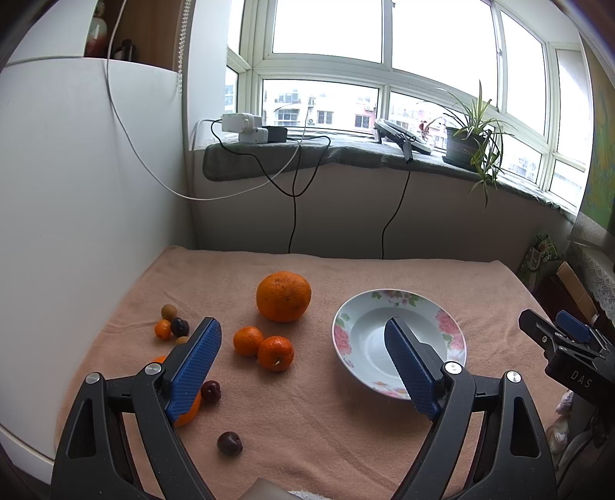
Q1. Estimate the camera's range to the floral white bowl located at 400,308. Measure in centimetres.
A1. I'd estimate 31.7 cm.

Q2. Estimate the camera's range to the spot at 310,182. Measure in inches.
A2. Close to 19.6 in.

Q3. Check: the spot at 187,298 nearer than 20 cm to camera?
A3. No.

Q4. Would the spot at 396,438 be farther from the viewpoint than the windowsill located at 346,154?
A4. No.

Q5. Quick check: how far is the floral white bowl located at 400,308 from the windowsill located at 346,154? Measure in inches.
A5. Somewhere around 13.7 in.

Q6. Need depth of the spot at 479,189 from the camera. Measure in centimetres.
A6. 50.8 cm, roughly.

